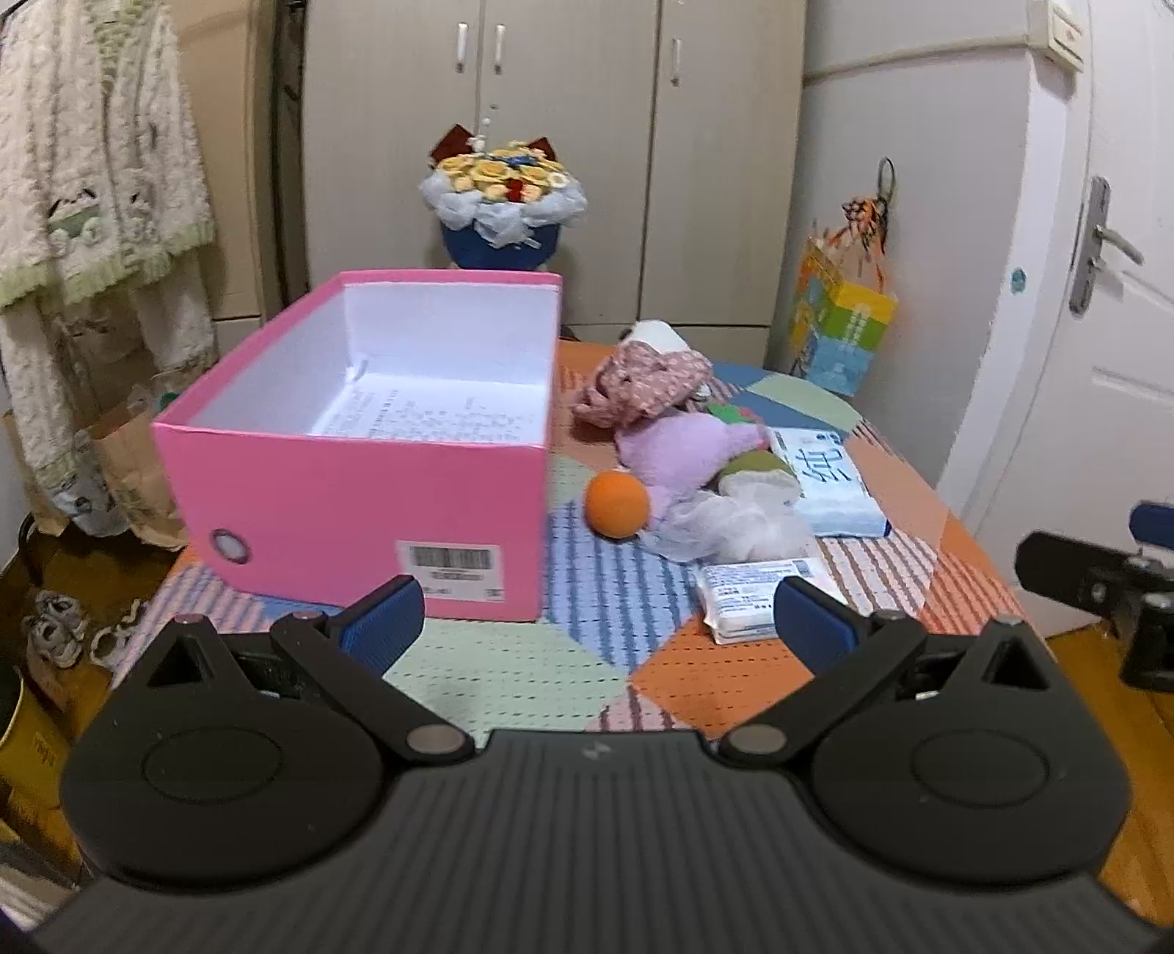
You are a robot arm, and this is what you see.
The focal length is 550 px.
Would getting the purple plush to the flower bouquet involve moving it closer to the camera or farther from the camera?
[A] farther
[B] closer
Answer: A
The flower bouquet is the goal; which way does the orange ball move relative to the camera: farther or closer?
[A] farther
[B] closer
Answer: A
With the gripper fingers opening to 0.02 m, is the orange ball too wide to fit between them?
[A] No
[B] Yes
Answer: B
For the flower bouquet to end up at the purple plush, does it shift right or left?
[A] right
[B] left
Answer: A
To get to the flower bouquet, does the larger wipes pack @ x=833, y=485 need to travel up or down in the frame?
[A] up
[B] down
Answer: A
Assuming the floral cloth @ x=650, y=382 stays put, should the flower bouquet be carried down or up in the picture to reach it?
[A] up
[B] down
Answer: B
